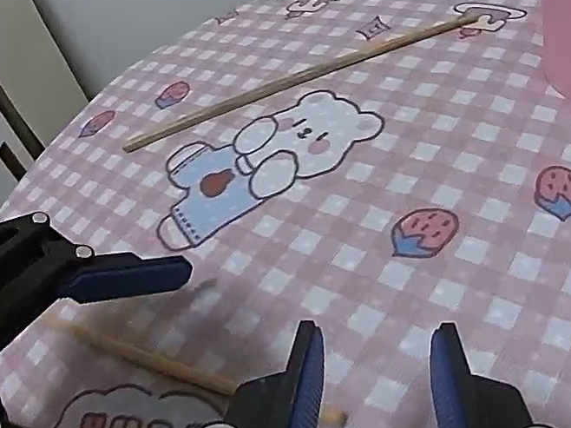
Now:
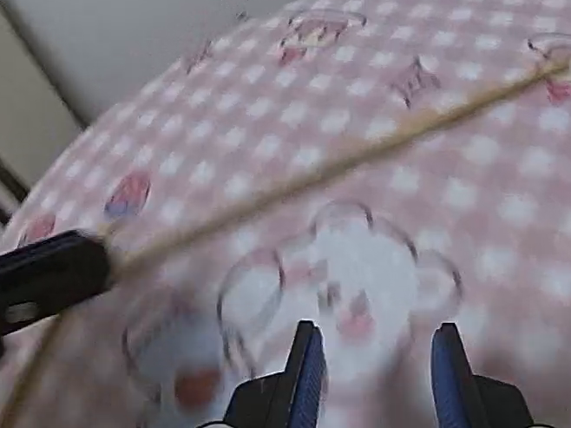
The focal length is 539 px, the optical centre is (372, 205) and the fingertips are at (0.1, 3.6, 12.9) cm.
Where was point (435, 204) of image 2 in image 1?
[374, 88]
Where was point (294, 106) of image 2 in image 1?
[293, 42]
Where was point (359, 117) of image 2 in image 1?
[335, 47]
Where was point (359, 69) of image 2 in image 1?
[339, 21]
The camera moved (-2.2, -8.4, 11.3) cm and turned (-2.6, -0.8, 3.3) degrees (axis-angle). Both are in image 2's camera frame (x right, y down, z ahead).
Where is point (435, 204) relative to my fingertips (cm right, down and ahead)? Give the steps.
In image 1: (374, 88)
Lens distortion: small
With the camera's turn undone = (374, 88) rotated by (2.6, 0.8, -3.3) degrees = (374, 62)
Disparity in y = 62 − 204 = -142 px
Pixels from centre = 62 − 205 = -143 px
Depth = (focal length × move down − pixels from centre × move ahead) ÷ disparity = (539 × (-8.4) − (-143) × 11.3) ÷ (-142) = (-4527.6 − (-1615.9)) ÷ (-142) = -2911.7 ÷ (-142) = 20.5 cm
Right of the camera = (x − centre x) × depth ÷ focal length = (435 − 372) × 20.5 ÷ 539 = 2.4 cm
Down from the camera = (y − centre y) × depth ÷ focal length = (204 − 205) × 20.5 ÷ 539 = 0.0 cm
From the fingertips = (right, down, depth) − fingertips = (2.4, 0.0, 20.5) − (0.1, 3.6, 12.9) = (2.3, -3.6, 7.6) cm
If I closed now, would that point be between the fingertips? no
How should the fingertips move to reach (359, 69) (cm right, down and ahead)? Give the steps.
In image 1: (339, 21)
Lens distortion: too large to triangulate
Depth by eye ≈ 27.1 cm
Right of the camera ≈ -0.7 cm
Down from the camera ≈ -7.0 cm
From the fingertips = (right, down, depth) − fingertips = (-0.7, -7.0, 27.1) − (0.1, 3.6, 12.9) = (-0.8, -10.6, 14.2) cm
If I closed now, would that point be between the fingertips? no
